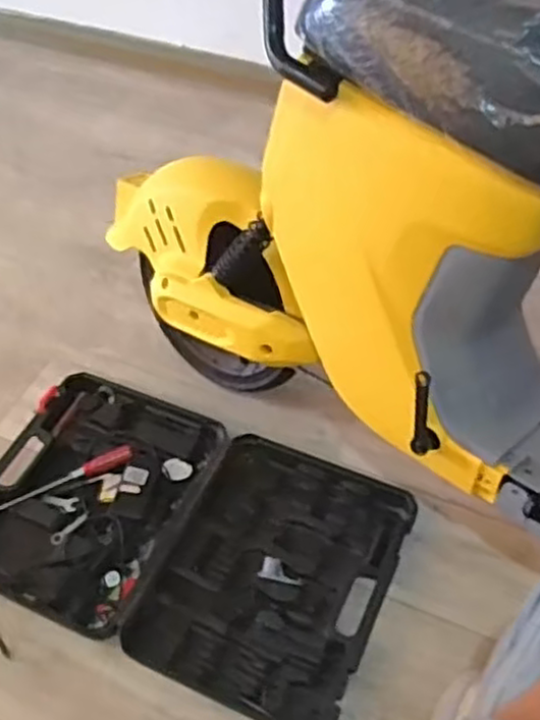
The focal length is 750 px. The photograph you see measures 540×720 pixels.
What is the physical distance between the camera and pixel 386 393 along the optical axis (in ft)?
3.18

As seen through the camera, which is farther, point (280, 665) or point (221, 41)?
point (221, 41)

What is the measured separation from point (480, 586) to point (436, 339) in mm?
400

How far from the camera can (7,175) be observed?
1759 millimetres

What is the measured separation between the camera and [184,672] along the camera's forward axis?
3.333 feet

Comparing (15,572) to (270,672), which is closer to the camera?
(270,672)

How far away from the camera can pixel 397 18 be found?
75.8 centimetres

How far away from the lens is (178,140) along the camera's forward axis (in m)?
1.83

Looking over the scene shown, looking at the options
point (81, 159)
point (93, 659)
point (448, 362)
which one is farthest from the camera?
point (81, 159)

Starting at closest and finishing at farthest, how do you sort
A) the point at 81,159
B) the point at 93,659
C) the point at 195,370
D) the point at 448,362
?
the point at 448,362 < the point at 93,659 < the point at 195,370 < the point at 81,159

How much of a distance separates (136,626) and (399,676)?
0.38 meters

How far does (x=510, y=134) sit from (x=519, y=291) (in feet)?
0.89

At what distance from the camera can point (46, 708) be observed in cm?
99.8

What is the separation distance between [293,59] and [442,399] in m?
0.44

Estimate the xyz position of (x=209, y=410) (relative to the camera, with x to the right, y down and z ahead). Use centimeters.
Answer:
(-10.8, 9.2, 132.7)

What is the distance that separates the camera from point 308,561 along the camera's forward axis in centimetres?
114.2

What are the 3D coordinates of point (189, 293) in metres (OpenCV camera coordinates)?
(-0.124, -0.100, 1.145)

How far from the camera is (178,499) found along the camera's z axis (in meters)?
1.18

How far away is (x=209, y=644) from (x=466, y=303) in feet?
1.91

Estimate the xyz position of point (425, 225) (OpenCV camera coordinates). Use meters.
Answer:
(0.172, -0.148, 0.842)

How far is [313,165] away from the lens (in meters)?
0.89

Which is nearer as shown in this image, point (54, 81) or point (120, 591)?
point (120, 591)

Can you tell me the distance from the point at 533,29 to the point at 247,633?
0.81m
